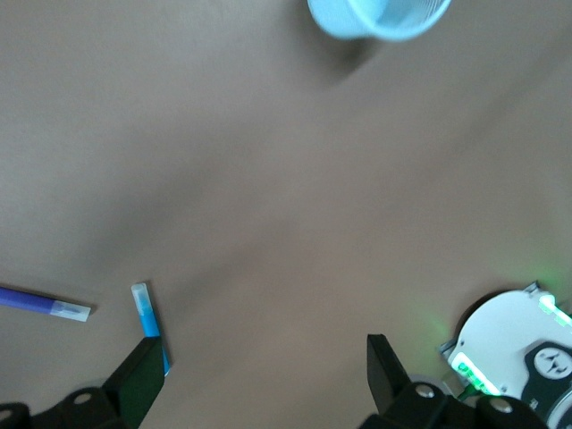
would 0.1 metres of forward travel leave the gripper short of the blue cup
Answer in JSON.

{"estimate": true}

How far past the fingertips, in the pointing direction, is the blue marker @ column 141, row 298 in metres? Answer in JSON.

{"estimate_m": 0.212}

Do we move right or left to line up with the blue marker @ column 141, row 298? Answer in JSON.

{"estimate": "left"}

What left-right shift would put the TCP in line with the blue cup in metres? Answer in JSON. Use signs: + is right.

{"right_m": 0.099}

